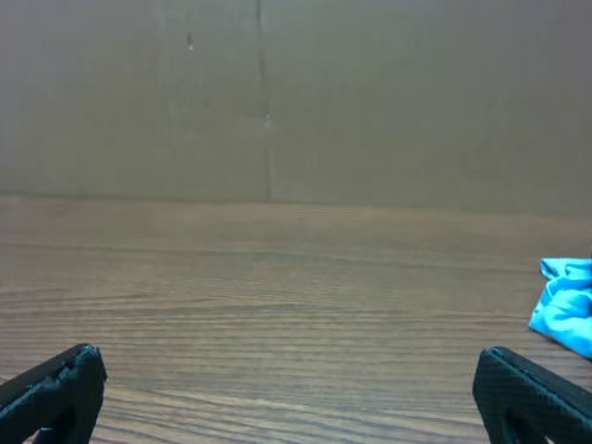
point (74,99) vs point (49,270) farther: Point (74,99)
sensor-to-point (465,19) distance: 0.502 m
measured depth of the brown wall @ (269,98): 0.575 m
